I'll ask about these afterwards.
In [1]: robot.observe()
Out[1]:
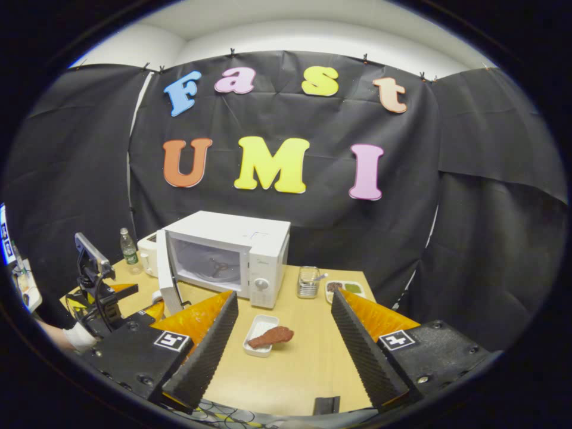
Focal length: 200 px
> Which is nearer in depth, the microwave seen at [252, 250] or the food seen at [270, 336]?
the food
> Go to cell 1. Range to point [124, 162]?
approximately 0.717 metres
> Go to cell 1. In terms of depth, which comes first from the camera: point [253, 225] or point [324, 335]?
point [324, 335]
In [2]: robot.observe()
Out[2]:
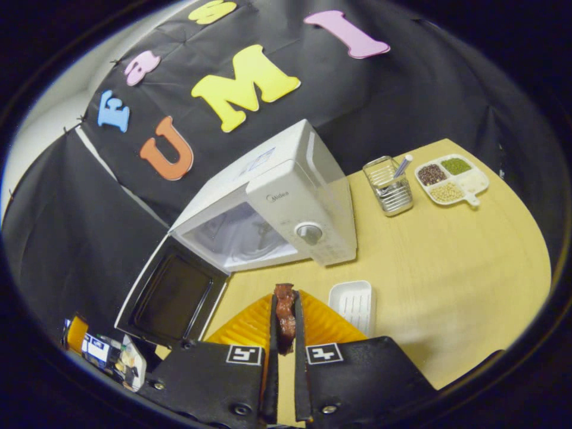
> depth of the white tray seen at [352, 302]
approximately 0.270 metres
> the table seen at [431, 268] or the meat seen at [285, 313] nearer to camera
the meat
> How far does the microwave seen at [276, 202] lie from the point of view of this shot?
approximately 0.272 metres
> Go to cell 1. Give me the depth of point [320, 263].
approximately 0.984 metres
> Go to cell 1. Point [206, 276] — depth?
approximately 0.628 metres
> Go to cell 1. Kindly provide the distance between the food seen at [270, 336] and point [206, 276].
approximately 0.371 metres
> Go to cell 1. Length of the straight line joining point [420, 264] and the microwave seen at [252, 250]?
approximately 1.038 metres
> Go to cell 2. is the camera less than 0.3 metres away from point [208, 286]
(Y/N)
N
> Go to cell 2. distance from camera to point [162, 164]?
approximately 0.782 metres
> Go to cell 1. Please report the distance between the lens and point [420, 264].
approximately 0.916 metres
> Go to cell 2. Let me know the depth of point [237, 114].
approximately 0.622 metres
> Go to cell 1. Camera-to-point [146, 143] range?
approximately 0.785 metres
